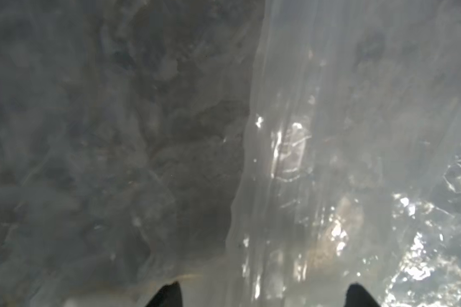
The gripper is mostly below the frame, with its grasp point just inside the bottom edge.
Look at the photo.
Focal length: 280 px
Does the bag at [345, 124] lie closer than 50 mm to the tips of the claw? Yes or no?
no
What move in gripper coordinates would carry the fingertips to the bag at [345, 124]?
right: 32 mm, up: 45 mm and forward: 41 mm
